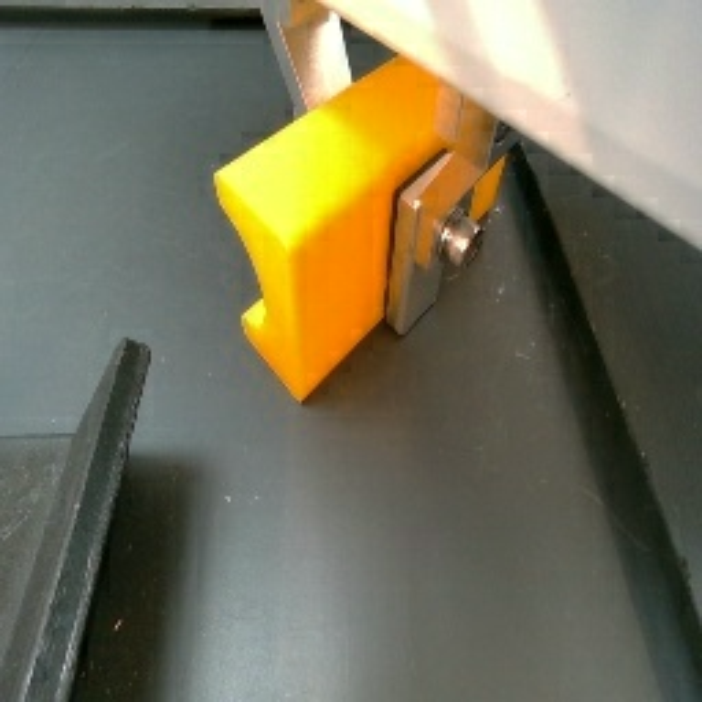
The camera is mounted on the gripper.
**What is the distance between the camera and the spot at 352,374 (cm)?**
13.4

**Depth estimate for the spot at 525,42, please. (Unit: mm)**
66

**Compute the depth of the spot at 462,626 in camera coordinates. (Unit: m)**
0.100

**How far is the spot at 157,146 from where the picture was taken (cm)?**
19.2

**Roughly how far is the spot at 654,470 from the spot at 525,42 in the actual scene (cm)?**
8.5

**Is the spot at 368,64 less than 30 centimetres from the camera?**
Yes

